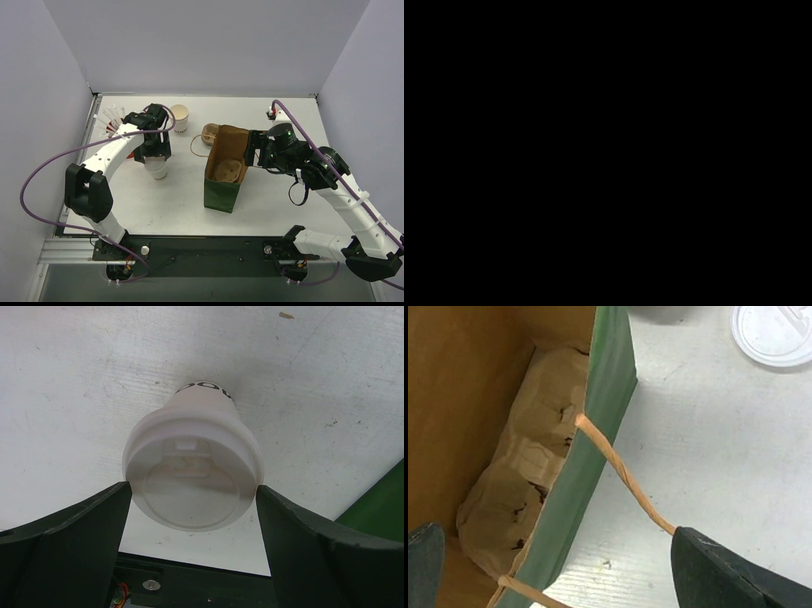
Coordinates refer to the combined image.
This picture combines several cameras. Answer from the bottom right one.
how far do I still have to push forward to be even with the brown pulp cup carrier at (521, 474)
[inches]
Roughly 7.5 in ahead of the tips.
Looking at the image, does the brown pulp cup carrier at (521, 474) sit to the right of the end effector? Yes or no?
no
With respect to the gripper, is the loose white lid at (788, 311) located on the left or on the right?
My answer: right.
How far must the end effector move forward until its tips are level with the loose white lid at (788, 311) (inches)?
11.4 in.
